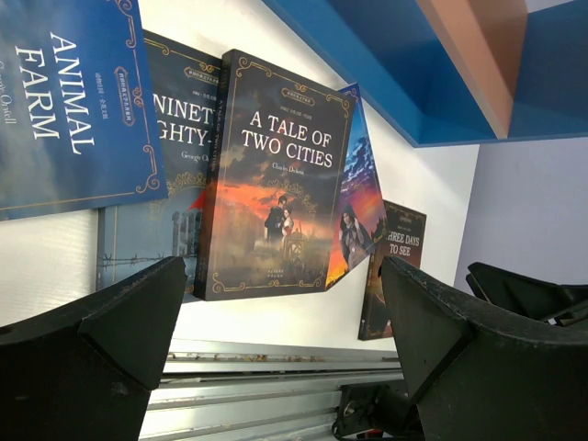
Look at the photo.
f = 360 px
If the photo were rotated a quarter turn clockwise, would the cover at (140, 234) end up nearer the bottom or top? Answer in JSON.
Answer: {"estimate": "top"}
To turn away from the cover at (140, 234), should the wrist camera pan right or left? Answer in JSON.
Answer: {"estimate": "right"}
